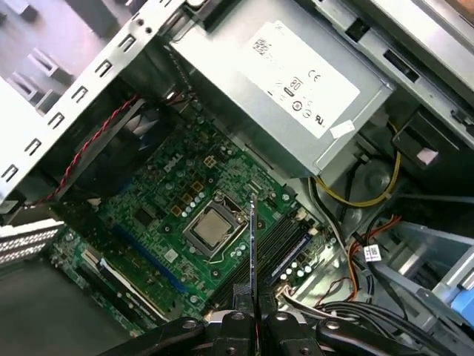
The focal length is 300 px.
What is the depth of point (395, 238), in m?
0.336
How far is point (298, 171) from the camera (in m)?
0.233
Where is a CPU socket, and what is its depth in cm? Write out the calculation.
Pixel: (221, 222)
Edge pixels: (197, 249), (236, 204)
Apparent size = sqrt((236 - 197)^2 + (249 - 204)^2) = 60 px
Physical size: about 6.7 cm
Depth = focal length * physical size / apparent size = 300 * 6.7 / 60 = 33.5 cm
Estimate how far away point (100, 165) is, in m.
0.220
